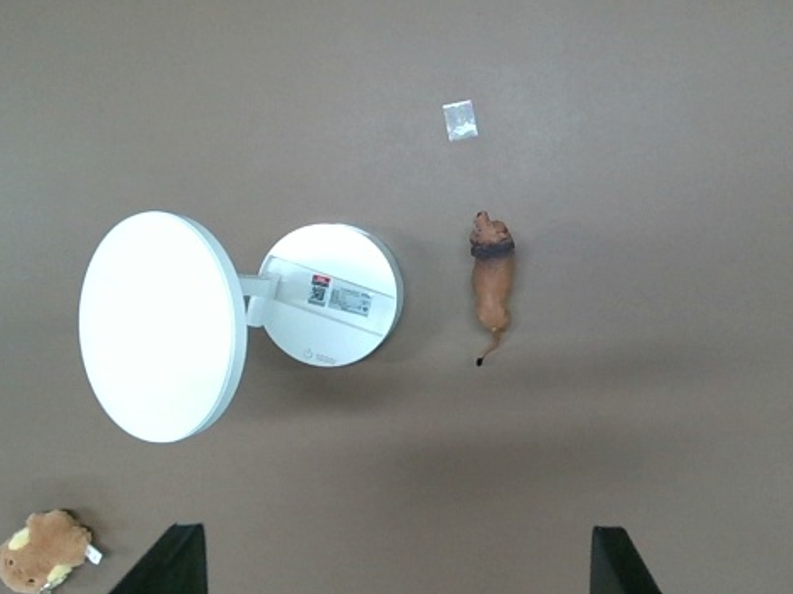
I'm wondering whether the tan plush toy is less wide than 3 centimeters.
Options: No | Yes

No

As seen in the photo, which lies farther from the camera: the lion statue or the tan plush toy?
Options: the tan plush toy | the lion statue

the tan plush toy

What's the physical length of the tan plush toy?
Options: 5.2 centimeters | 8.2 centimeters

8.2 centimeters

